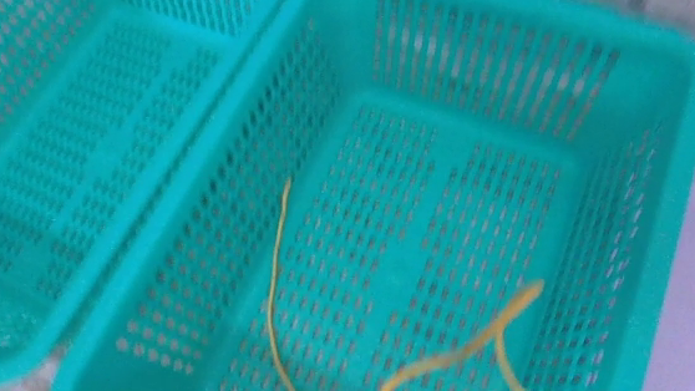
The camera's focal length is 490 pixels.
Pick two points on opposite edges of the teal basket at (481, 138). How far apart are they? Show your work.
Actual size ≈ 26.3 cm
Edges: (153, 212), (652, 334)
Size in the image = sqrt((652 - 153)^2 + (334 - 212)^2) = 514 px
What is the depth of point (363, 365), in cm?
33.1
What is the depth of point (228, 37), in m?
0.44
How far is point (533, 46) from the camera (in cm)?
32.2
